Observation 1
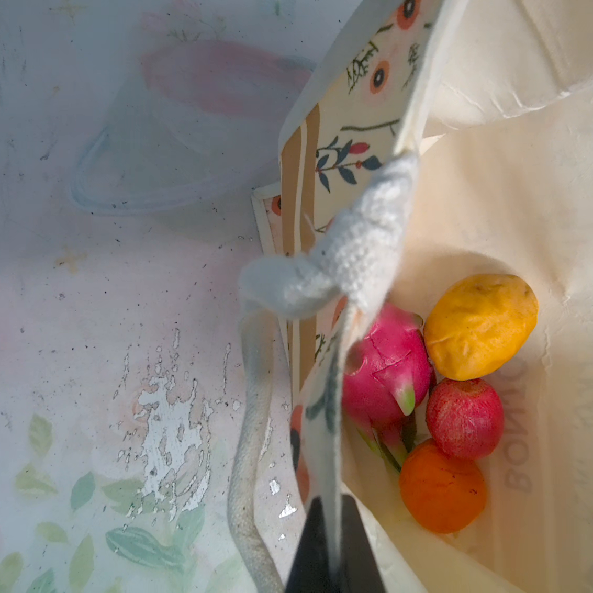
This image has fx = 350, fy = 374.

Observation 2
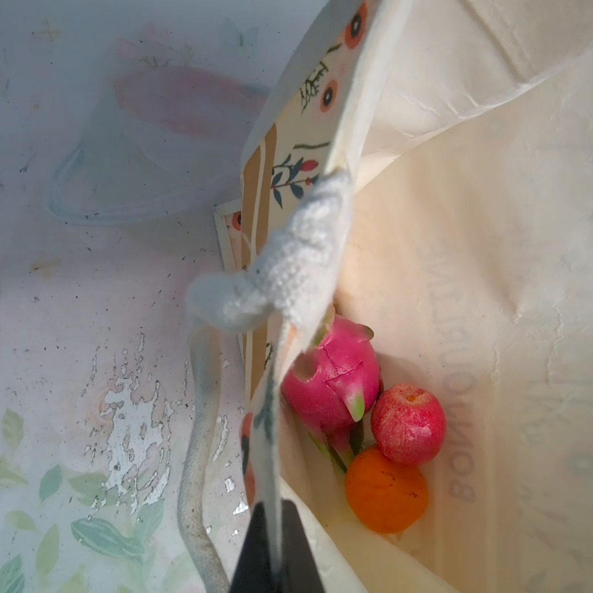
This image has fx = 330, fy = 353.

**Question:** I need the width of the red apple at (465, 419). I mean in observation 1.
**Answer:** 5.7cm

